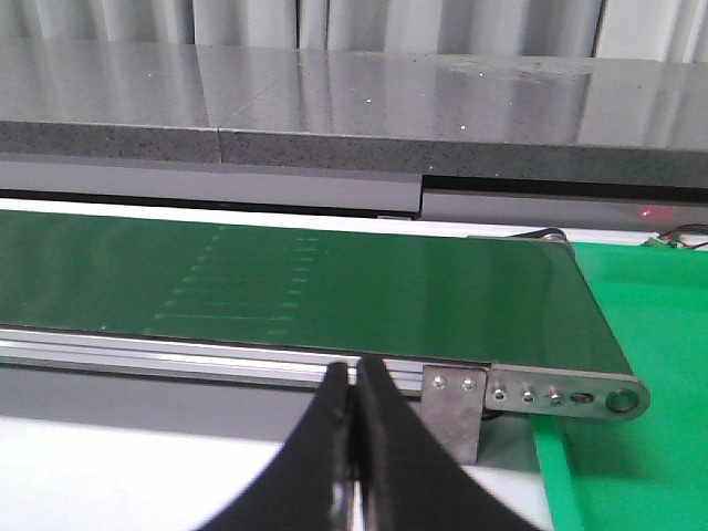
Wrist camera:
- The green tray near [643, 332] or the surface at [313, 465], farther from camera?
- the green tray near [643, 332]
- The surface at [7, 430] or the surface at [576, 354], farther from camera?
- the surface at [7, 430]
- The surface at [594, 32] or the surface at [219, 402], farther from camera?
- the surface at [594, 32]
